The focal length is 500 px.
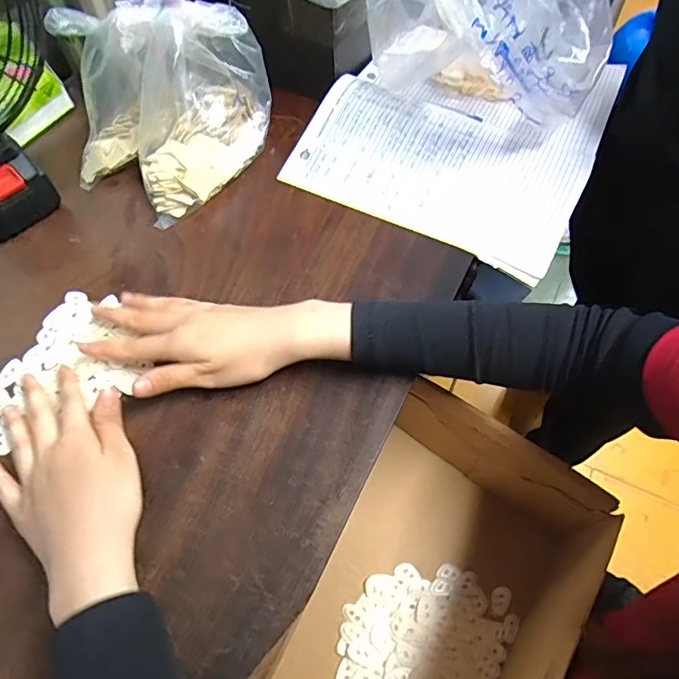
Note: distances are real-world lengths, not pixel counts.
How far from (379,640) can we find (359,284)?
327mm

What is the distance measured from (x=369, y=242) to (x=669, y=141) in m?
0.320

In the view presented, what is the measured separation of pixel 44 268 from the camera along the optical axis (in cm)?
47.7

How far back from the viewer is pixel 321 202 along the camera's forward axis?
525mm

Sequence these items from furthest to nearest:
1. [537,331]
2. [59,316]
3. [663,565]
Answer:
1. [663,565]
2. [59,316]
3. [537,331]

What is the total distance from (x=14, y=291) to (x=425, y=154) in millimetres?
426

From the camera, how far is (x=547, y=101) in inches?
17.09

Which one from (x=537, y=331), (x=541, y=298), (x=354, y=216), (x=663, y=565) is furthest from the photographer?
(x=541, y=298)

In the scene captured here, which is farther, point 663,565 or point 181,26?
point 663,565

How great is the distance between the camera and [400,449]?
561mm

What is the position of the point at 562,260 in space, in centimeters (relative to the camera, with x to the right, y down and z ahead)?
(63.5, -22.4, 140.1)

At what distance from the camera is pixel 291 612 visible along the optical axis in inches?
12.59

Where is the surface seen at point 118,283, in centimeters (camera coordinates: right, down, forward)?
(-20.7, -5.2, 46.6)

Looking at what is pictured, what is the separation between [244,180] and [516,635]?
20.83 inches

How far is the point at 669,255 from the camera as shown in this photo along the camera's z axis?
0.542 metres

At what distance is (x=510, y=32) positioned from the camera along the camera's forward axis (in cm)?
39.8

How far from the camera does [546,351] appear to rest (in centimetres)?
35.5

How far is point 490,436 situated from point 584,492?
0.293 feet

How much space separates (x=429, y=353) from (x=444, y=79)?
415 mm

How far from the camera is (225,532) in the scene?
344 millimetres

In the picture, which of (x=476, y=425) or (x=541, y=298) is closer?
(x=476, y=425)

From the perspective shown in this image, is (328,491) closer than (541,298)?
Yes

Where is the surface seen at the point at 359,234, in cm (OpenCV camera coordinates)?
(2.1, -10.5, 49.5)
